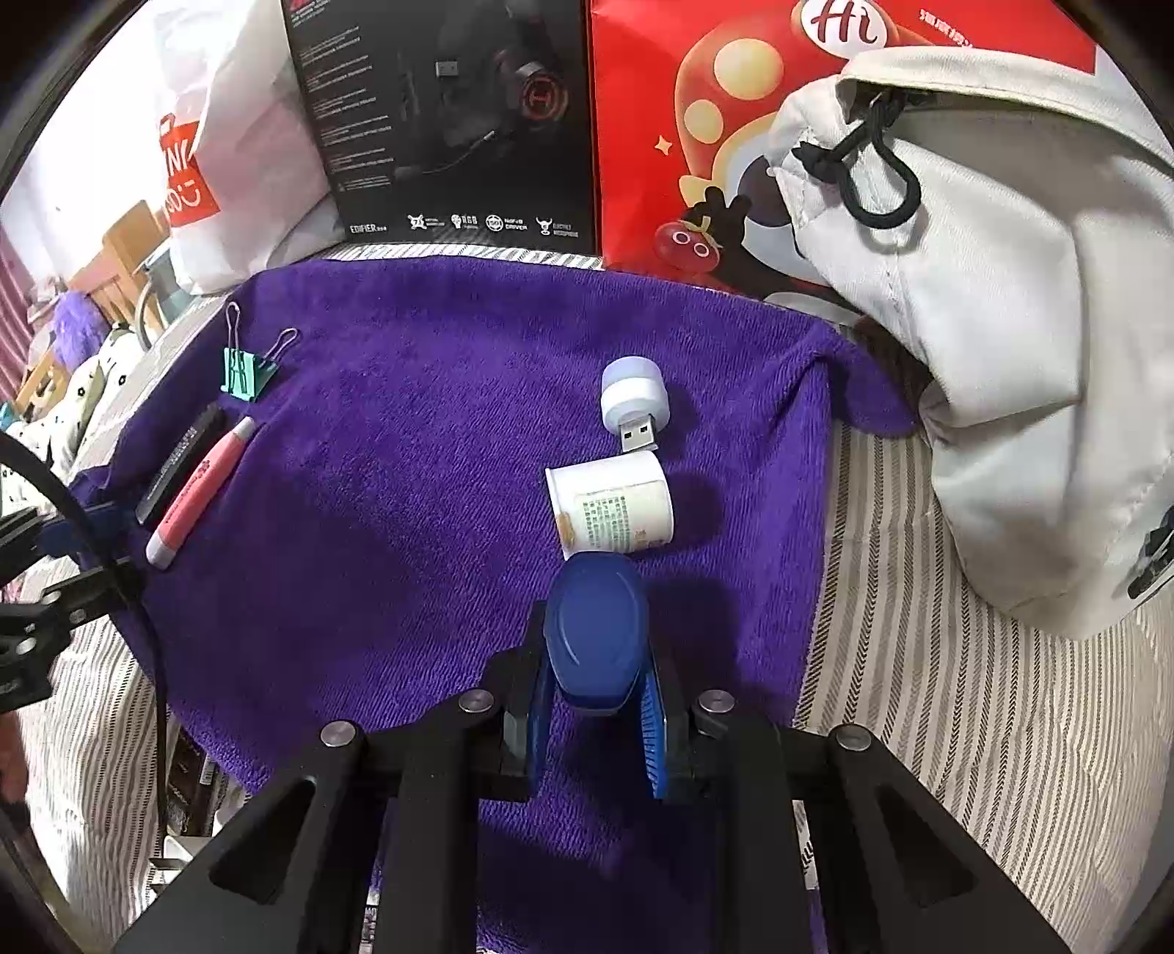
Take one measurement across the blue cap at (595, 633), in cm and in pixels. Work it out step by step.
Actual size: about 2.2 cm
Edges: (544, 633), (646, 633)
Apparent size = 646 - 544 = 102 px
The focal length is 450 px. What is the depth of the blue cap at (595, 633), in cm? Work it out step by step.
Depth = focal length * actual size / apparent size = 450 * 2.2 / 102 = 9.7 cm
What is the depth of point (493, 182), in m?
0.21
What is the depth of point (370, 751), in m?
0.06
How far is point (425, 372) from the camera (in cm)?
18.4
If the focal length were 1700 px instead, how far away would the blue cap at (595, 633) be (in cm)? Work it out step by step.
Depth = focal length * actual size / apparent size = 1700 * 2.2 / 102 = 36.7 cm
